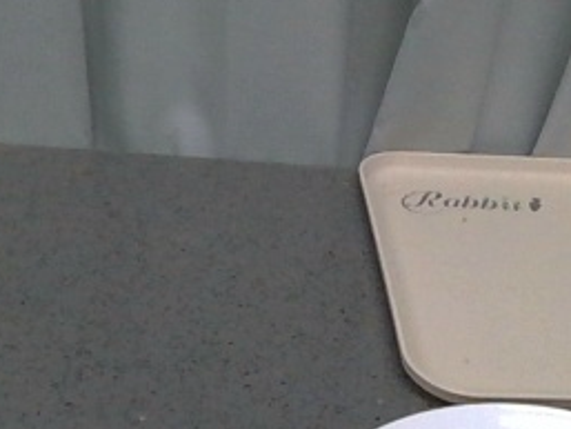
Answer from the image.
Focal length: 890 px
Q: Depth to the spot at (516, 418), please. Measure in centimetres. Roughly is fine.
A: 39
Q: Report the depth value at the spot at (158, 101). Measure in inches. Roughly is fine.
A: 26
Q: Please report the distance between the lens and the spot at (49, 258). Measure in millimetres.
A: 541
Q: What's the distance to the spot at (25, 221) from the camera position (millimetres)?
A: 576
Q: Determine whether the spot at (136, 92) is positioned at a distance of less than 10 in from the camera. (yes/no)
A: no
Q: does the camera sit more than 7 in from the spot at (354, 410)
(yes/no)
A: yes
